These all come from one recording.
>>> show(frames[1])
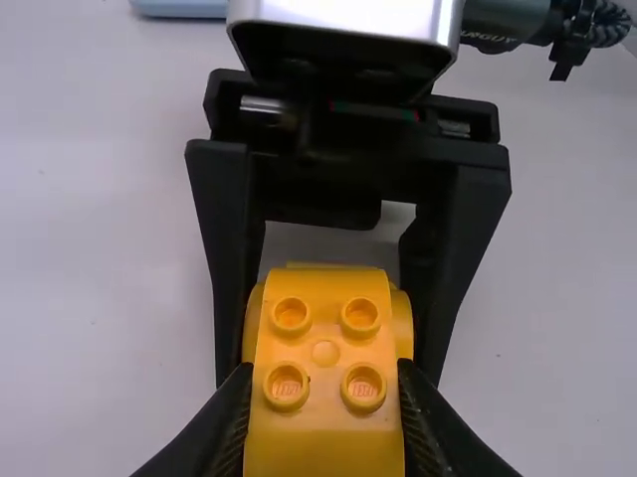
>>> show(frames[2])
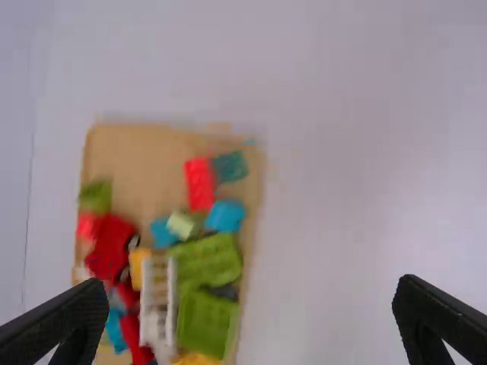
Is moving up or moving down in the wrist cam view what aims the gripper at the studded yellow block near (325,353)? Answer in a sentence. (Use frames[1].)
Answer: Pointing the TCP at the studded yellow block near (325,353) means moving it in the image up.
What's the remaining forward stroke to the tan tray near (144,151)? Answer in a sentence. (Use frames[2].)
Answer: The remaining forward travel before the fingers are even with the tan tray near (144,151) is 305 millimeters.
